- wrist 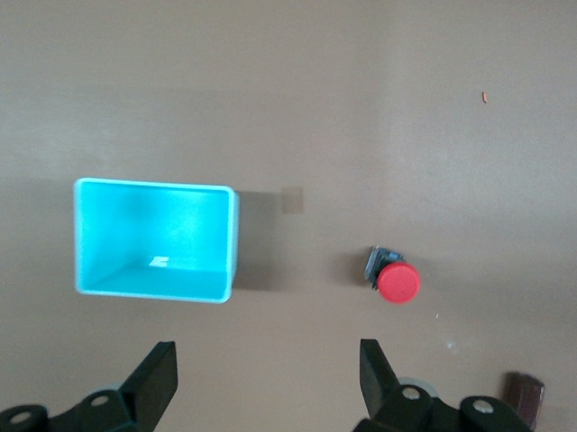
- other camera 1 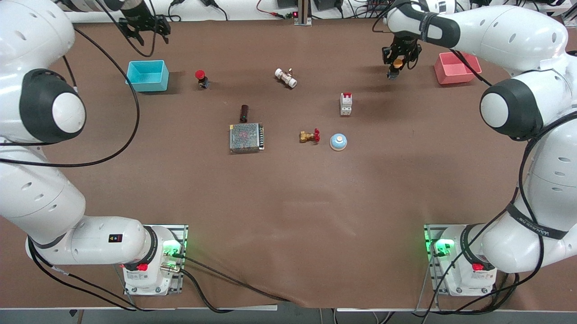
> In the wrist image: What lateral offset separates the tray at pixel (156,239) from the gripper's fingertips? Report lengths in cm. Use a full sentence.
Relative to the jaws, the side-to-side position of the tray at pixel (156,239) is 14.1 centimetres left.
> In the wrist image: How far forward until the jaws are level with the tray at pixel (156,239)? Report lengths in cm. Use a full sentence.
The approach depth from the fingertips to the tray at pixel (156,239) is about 22.8 centimetres.
